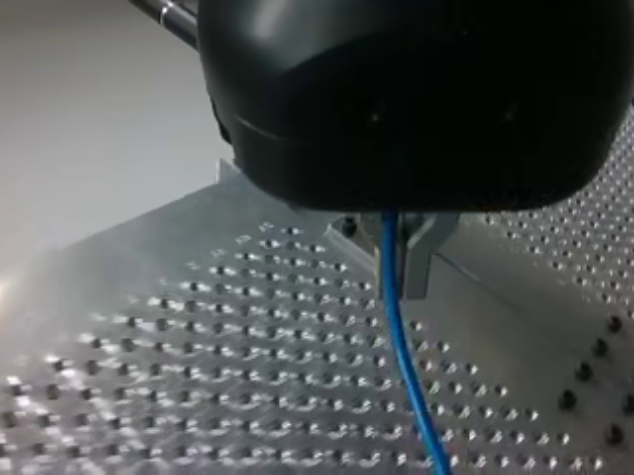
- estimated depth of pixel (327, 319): 34 cm.
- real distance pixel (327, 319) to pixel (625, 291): 23 cm.
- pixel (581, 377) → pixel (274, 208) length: 22 cm.
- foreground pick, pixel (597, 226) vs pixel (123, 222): Pixel (123, 222).
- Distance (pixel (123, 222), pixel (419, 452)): 22 cm.
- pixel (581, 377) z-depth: 35 cm.
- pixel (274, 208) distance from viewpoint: 40 cm.
